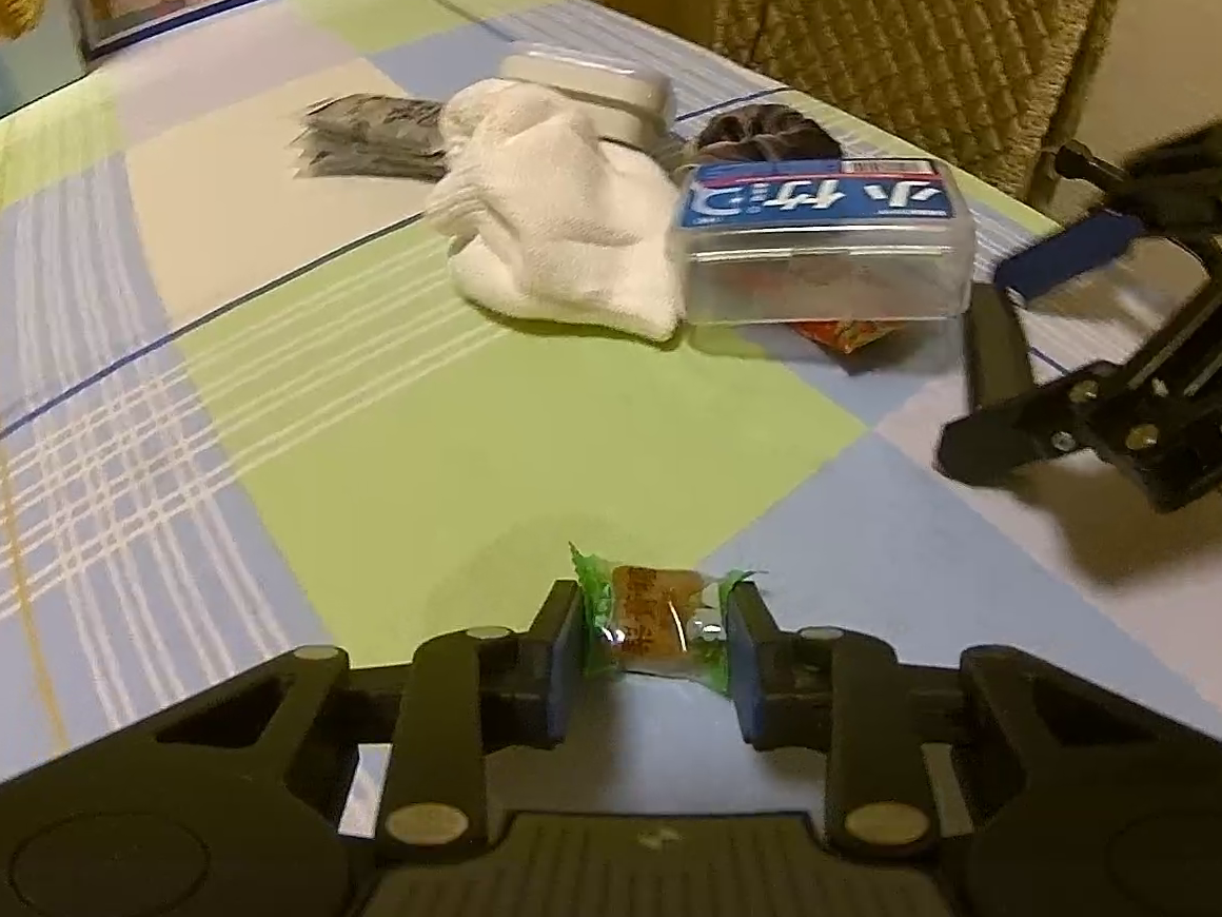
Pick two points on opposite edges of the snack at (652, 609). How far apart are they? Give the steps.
True span ≈ 2.2 cm
Endpoints: (643, 673), (658, 569)
Apparent span = √((658 - 643)² + (673 - 569)²) = 105 px
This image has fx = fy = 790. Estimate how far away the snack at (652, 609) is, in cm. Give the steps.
Depth = focal length × true span / apparent span = 790 × 2.2 / 105 = 16.6 cm
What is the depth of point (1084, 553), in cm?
18.9
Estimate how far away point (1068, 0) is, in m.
0.566
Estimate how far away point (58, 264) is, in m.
0.256
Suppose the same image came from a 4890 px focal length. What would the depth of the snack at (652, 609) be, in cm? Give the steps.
Depth = focal length × true span / apparent span = 4890 × 2.2 / 105 = 102.5 cm
